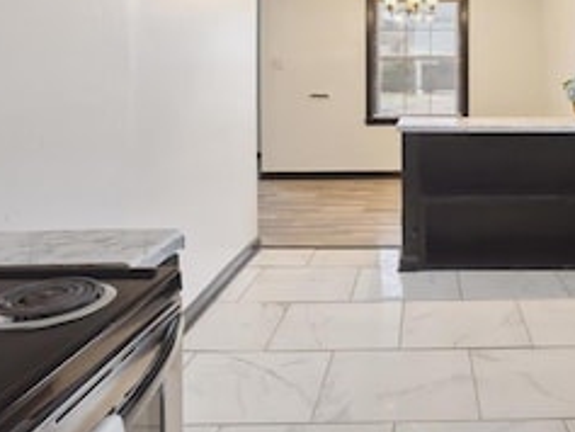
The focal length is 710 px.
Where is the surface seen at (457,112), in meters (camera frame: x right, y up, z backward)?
(1.97, 1.18, -7.91)

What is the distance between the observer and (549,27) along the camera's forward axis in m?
6.95

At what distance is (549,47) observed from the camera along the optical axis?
6918mm

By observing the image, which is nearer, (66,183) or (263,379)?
(66,183)

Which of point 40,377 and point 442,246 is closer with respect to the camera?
point 40,377

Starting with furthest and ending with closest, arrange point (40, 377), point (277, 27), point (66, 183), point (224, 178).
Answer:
point (277, 27) → point (224, 178) → point (66, 183) → point (40, 377)

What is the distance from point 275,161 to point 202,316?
4628 millimetres

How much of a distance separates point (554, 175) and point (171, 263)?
336 centimetres

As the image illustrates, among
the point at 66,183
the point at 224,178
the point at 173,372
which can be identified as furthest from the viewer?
the point at 224,178

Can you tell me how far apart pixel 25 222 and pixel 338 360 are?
4.82ft

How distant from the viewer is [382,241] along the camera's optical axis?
17.2 feet

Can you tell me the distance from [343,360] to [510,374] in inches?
28.4

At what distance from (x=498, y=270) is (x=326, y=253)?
122cm

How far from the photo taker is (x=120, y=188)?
2868 millimetres

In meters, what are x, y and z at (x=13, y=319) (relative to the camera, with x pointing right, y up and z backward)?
(-0.40, -0.14, -1.22)

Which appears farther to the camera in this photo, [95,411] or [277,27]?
[277,27]

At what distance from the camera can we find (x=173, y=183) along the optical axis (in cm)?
345

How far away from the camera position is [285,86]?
26.7 feet

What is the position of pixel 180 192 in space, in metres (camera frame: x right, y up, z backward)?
(-0.48, 0.13, -3.55)

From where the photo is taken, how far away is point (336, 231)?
565 cm

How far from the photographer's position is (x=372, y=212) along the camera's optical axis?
6318 mm

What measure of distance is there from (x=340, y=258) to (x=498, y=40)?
13.3ft

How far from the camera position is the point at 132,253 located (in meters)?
1.57
